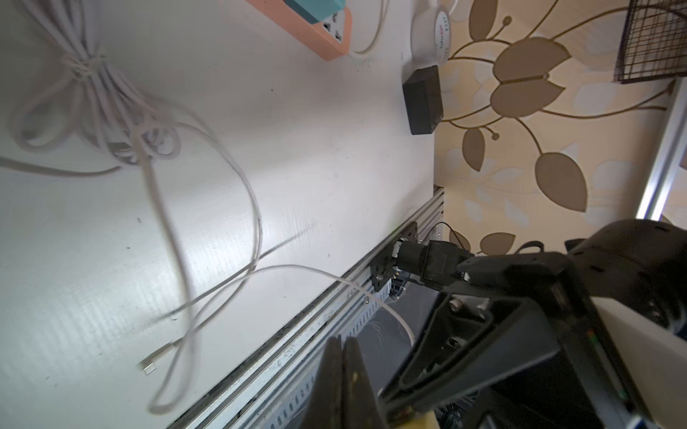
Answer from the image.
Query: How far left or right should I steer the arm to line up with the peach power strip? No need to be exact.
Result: 18 millimetres to the left.
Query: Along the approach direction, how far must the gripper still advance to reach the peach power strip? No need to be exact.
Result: About 255 millimetres.
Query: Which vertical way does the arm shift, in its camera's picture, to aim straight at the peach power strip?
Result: Up.
